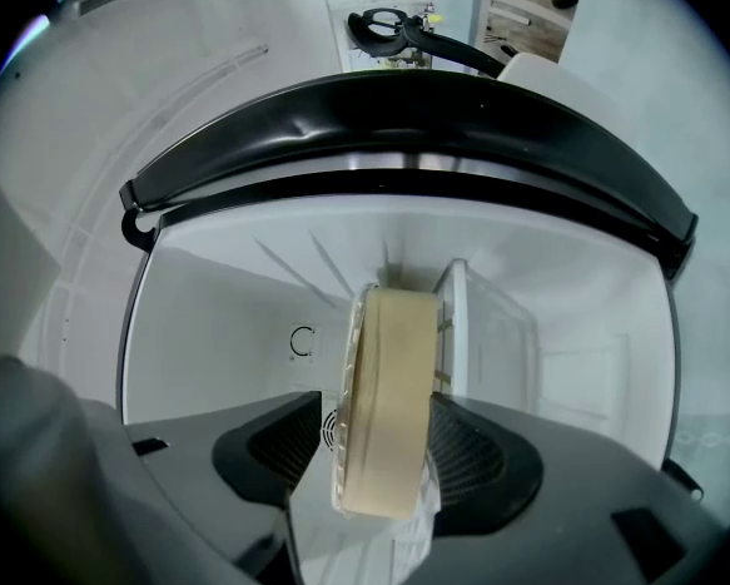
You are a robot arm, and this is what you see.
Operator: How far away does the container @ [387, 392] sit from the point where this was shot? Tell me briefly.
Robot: The camera is separated from the container @ [387, 392] by 0.084 m.
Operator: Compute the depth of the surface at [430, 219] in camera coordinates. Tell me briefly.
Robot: From the lens, the surface at [430, 219] is about 0.078 m away.
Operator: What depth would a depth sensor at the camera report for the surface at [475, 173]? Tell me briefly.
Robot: The distance from the camera to the surface at [475, 173] is 0.067 m.
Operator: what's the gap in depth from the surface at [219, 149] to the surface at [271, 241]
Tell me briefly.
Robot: The difference in camera distance, the surface at [271, 241] minus the surface at [219, 149], is 0.040 m.
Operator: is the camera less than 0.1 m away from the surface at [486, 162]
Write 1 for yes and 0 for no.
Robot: 1
